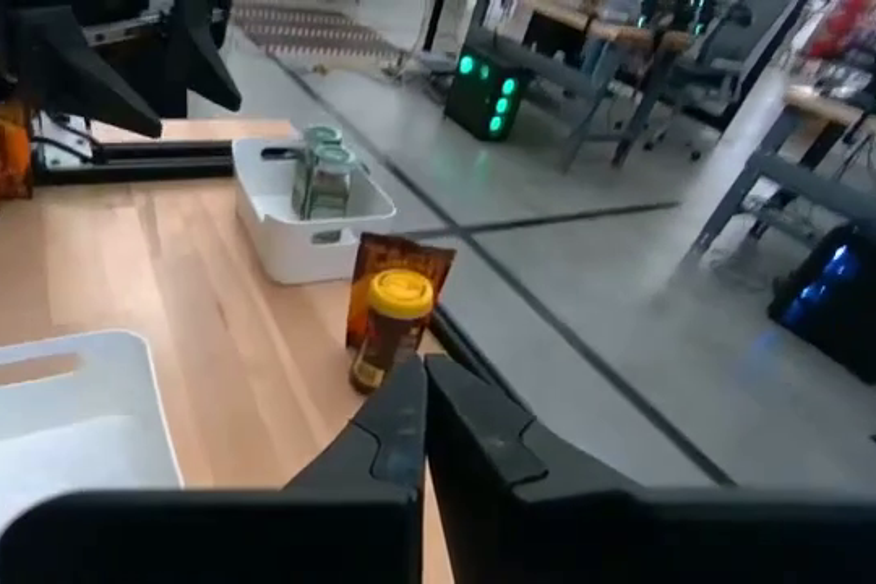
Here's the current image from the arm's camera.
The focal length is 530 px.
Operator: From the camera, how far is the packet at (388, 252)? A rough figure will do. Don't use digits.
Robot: Forty-four centimetres.
